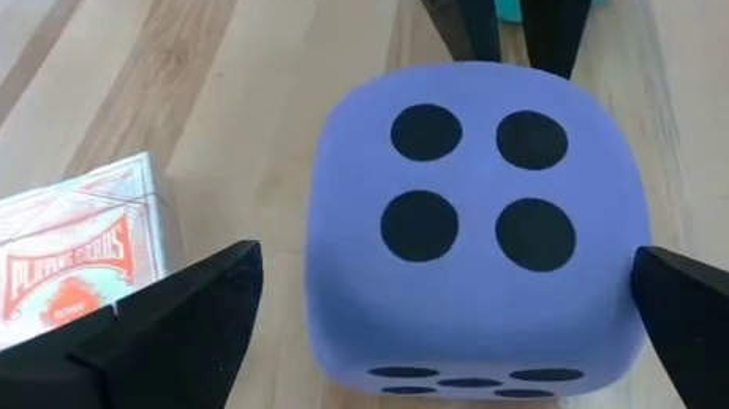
<question>How far is the fingertip position from the orange-and-white playing-card box at (73, 248)?
Options: 6 inches | 3 inches | 12 inches | 25 inches</question>
<answer>6 inches</answer>
<question>Estimate how far from the lens the purple die at (476, 223) is.
Options: 5 inches | 2 inches | 7 inches | 3 inches</question>
<answer>5 inches</answer>
